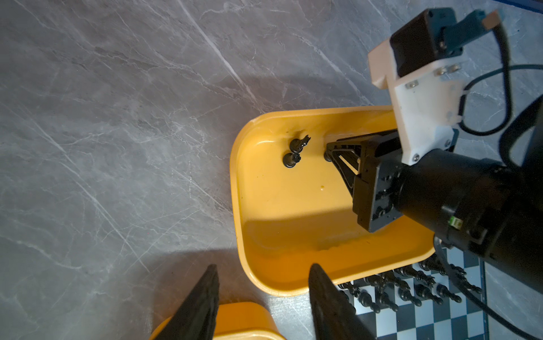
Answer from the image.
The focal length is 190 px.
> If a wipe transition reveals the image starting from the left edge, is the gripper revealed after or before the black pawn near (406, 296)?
Before.
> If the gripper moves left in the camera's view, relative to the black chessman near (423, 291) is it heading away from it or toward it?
Away from it.
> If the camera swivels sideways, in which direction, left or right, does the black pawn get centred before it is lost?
Right.
